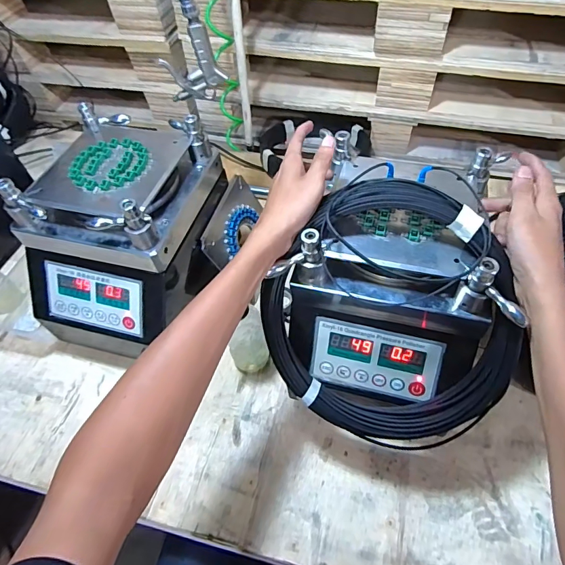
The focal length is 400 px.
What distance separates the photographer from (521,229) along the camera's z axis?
0.375 meters

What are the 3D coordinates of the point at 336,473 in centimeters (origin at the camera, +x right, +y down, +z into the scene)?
(7.6, 25.5, 56.8)

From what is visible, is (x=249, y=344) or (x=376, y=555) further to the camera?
(x=249, y=344)

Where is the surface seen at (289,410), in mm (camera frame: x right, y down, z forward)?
(13, 188, 623)

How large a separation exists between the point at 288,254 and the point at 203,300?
4.34 inches

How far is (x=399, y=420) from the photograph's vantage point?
0.469 meters

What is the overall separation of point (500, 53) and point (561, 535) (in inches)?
32.15

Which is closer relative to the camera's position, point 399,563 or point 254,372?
point 399,563

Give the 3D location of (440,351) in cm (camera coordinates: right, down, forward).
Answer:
(18.4, 7.8, 46.1)

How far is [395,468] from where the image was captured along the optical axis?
56.3cm

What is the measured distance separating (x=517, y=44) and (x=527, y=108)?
0.521 feet

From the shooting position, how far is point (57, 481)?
31.5 centimetres

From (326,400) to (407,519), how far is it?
19.7cm

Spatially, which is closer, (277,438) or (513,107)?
(277,438)

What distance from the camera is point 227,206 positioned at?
66.6 cm

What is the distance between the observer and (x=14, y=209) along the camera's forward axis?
53.1 centimetres

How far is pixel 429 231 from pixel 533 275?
0.109 m

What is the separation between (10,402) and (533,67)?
111.0cm

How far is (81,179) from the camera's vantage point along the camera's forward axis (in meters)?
0.531

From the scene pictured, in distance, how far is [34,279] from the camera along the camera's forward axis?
60.2cm

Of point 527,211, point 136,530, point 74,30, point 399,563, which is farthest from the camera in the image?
point 136,530

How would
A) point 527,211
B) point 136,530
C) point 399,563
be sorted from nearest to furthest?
point 527,211 → point 399,563 → point 136,530

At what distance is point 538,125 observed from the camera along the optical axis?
2.706ft
